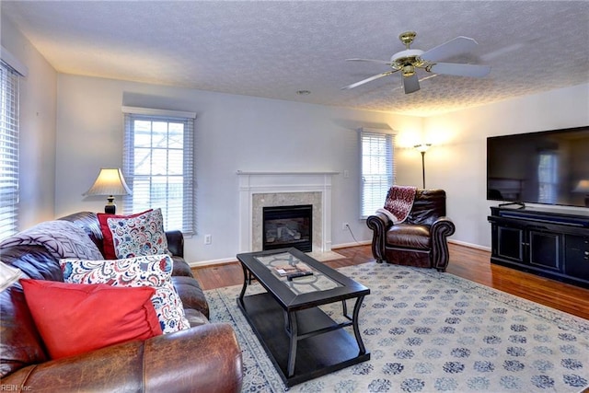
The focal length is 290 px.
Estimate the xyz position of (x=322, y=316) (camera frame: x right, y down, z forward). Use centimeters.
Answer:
(22, 96, 235)

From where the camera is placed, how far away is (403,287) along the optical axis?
10.6ft

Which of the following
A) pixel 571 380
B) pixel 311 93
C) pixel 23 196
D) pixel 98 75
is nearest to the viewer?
pixel 571 380

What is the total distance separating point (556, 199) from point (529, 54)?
1982mm

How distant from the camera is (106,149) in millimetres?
3574

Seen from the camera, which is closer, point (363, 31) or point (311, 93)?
point (363, 31)

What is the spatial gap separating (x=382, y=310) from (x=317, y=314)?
70 cm

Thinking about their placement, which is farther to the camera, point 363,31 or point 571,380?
point 363,31

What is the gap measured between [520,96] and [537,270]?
2.47 m

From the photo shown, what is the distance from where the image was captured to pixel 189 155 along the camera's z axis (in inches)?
155

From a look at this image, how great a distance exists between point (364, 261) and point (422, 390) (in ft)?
8.40

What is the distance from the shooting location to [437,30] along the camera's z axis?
2375mm

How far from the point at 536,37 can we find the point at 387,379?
9.67 feet

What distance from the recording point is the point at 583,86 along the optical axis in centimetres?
373

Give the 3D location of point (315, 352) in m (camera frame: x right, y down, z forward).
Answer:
(0.14, 1.05, 1.98)

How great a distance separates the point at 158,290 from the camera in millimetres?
1268

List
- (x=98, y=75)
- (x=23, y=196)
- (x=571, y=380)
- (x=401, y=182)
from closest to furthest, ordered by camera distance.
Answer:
(x=571, y=380) < (x=23, y=196) < (x=98, y=75) < (x=401, y=182)

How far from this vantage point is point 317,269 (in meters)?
2.40

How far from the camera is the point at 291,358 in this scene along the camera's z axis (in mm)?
1755

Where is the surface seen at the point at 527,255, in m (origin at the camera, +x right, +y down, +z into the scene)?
(2.94, 0.74, 3.70)

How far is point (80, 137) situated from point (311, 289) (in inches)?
129

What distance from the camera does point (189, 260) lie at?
13.3 feet
